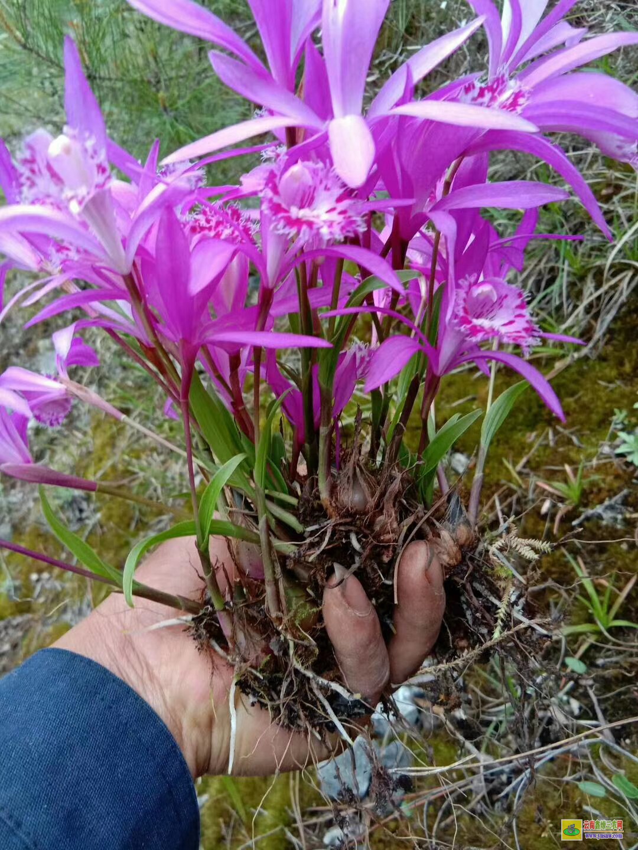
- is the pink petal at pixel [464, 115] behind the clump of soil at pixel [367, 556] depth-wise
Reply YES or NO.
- NO
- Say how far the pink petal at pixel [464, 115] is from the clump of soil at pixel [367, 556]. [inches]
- 7.4 inches
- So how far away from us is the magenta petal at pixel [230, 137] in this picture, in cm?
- 23.6 centimetres
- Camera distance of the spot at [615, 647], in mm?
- 478 millimetres
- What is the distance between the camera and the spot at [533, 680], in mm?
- 360 millimetres
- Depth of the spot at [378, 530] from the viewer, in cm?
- 33.0 centimetres
